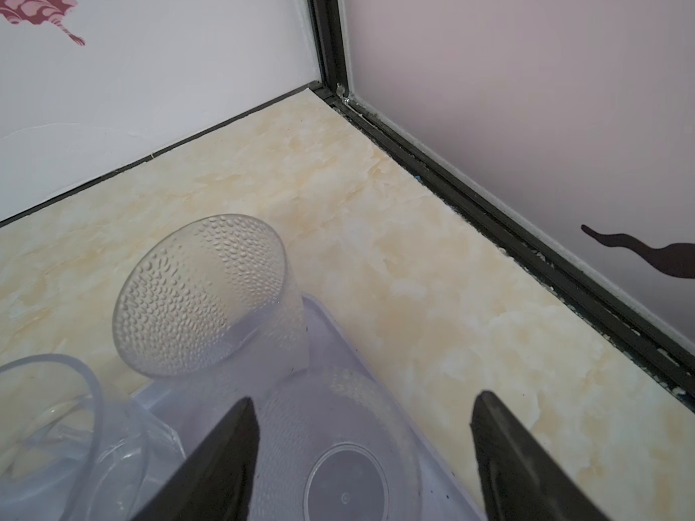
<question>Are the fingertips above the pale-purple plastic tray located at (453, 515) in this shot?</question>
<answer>yes</answer>
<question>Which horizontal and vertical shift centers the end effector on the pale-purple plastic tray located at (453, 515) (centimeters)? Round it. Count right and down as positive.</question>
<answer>[+5, +11]</answer>
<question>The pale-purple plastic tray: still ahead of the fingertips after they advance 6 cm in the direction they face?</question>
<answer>no</answer>
